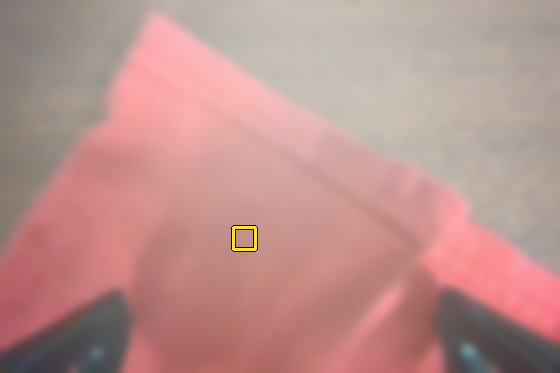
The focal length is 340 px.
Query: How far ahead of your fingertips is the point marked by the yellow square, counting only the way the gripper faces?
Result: 0.020 metres
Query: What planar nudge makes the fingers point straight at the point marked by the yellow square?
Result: left 0.013 metres / up 0.009 metres
